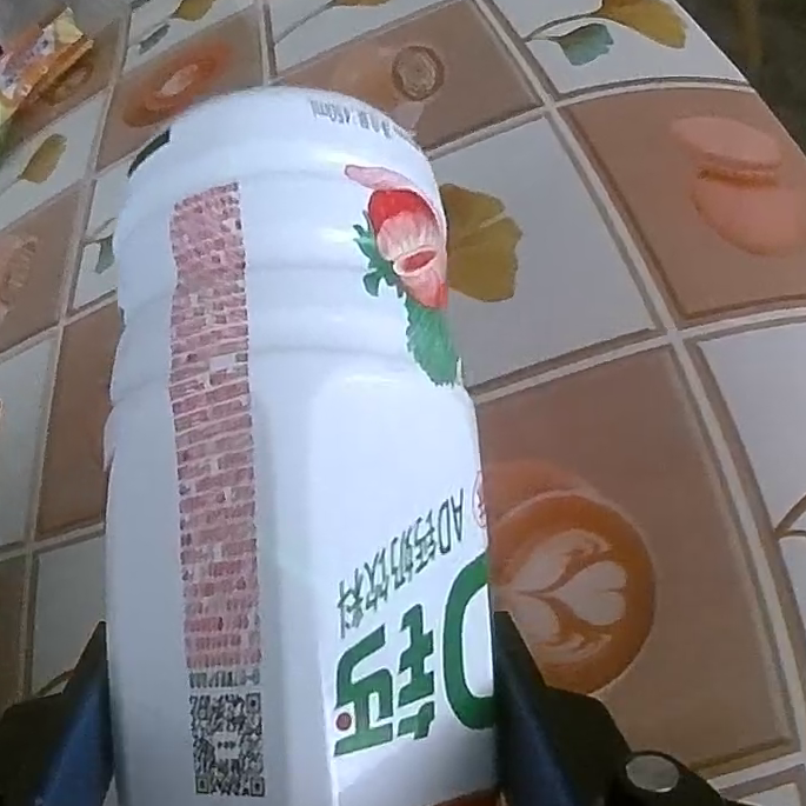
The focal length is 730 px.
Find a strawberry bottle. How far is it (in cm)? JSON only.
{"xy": [295, 586], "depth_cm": 9.9}
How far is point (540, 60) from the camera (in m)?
0.22
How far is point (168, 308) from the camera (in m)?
0.11
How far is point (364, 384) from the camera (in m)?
0.11
